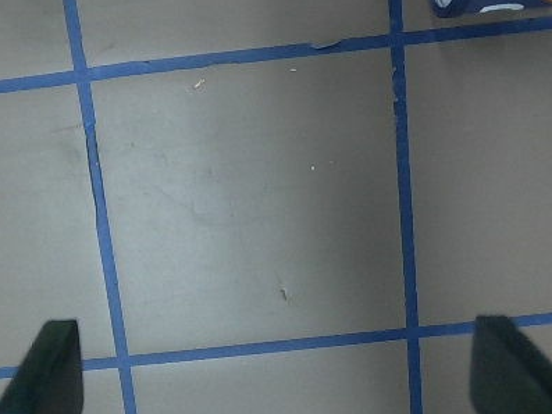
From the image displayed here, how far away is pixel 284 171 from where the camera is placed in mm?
509

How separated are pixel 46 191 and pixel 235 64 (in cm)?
17.8

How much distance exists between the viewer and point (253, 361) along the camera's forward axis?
54.9 cm

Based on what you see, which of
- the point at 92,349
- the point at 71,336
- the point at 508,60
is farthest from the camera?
the point at 92,349

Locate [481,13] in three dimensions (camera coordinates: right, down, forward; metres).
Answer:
(0.153, -0.145, 0.489)

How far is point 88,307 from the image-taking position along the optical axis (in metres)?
0.526

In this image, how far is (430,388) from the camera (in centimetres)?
56.5

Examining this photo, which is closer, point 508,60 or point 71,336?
point 71,336

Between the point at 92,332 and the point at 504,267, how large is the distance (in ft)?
1.111

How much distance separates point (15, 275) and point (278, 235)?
8.42 inches

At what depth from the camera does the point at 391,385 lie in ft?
1.843

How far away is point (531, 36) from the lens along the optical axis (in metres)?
0.496

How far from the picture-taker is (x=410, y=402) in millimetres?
568

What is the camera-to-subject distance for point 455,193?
52.3 centimetres

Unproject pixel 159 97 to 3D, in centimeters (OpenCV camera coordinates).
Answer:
(-8.9, -8.3, 48.7)

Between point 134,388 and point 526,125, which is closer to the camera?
point 526,125

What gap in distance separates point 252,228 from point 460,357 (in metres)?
0.207

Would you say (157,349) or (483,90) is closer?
(483,90)

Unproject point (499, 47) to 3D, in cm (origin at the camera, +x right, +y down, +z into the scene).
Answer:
(16.8, -12.0, 49.6)

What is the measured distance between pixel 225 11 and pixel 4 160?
0.205 m

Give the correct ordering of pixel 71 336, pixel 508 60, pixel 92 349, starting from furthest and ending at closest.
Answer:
pixel 92 349
pixel 508 60
pixel 71 336

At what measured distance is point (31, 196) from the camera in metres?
0.499

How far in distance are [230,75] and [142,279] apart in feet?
0.585
